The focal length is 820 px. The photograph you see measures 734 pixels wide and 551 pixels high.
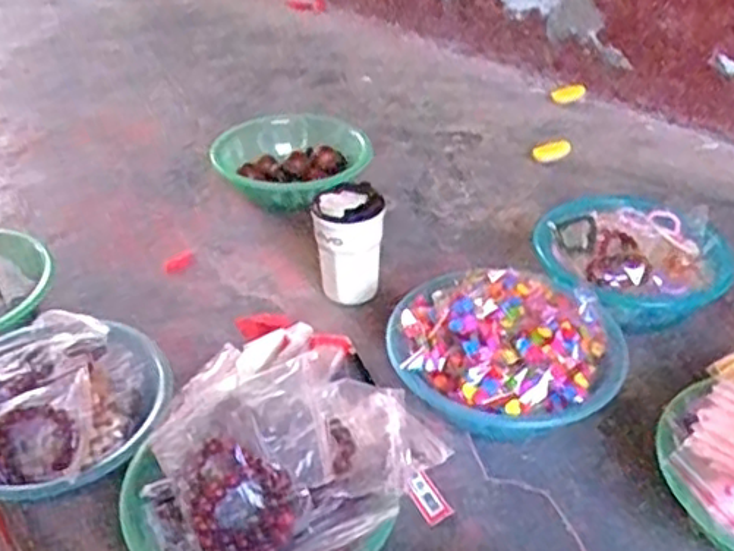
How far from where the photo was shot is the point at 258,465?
0.66m

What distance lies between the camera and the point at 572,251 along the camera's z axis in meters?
1.01

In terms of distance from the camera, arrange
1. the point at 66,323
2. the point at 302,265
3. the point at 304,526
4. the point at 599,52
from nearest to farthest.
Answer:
the point at 304,526
the point at 66,323
the point at 302,265
the point at 599,52

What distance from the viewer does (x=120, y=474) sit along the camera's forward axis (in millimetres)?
759

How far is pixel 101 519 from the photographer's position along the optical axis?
74.6 centimetres

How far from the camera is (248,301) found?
3.427 ft

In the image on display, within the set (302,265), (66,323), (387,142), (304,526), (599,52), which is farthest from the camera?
(599,52)

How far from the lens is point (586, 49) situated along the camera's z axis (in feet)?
4.95

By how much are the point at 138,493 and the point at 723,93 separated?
112.2 cm

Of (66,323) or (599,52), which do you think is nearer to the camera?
(66,323)

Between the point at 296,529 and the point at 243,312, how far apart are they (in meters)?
0.42

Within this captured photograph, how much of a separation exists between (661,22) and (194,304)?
0.91 meters

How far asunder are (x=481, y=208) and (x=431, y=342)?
0.42 m

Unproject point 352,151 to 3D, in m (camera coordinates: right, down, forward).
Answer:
(-0.023, -0.191, 1.263)

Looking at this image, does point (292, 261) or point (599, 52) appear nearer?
point (292, 261)

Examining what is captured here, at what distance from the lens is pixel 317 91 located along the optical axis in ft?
5.27

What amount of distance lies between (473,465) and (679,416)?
196mm

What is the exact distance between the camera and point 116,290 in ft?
3.61

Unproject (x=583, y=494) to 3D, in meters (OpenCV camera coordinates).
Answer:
(0.208, 0.211, 0.796)

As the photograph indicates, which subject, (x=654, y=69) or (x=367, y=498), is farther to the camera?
(x=654, y=69)

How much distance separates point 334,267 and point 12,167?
710 millimetres

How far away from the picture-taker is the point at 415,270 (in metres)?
1.12

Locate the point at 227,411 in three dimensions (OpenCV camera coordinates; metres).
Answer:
(-0.123, 0.119, 0.716)
